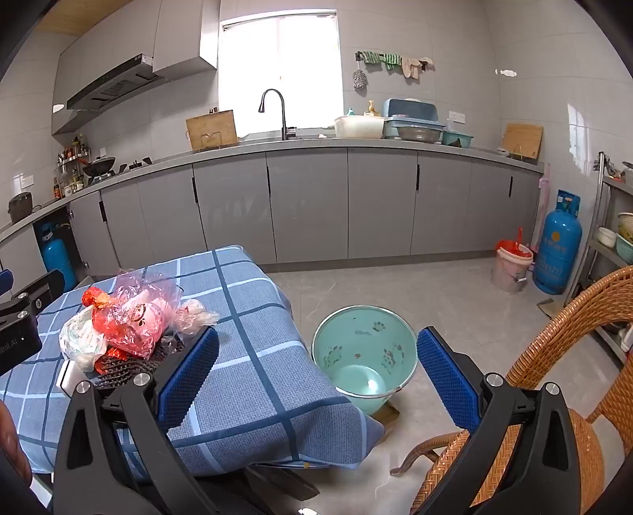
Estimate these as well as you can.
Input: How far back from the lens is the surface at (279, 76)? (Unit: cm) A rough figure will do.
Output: 143 cm.
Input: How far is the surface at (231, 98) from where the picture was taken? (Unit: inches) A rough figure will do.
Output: 58 in.
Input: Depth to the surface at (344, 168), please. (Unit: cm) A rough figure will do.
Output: 122 cm.
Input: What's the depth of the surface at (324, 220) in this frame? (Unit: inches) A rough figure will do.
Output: 53 in.
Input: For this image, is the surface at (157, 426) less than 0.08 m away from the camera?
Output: Yes.
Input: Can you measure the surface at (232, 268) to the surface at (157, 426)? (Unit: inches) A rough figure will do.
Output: 21 in.
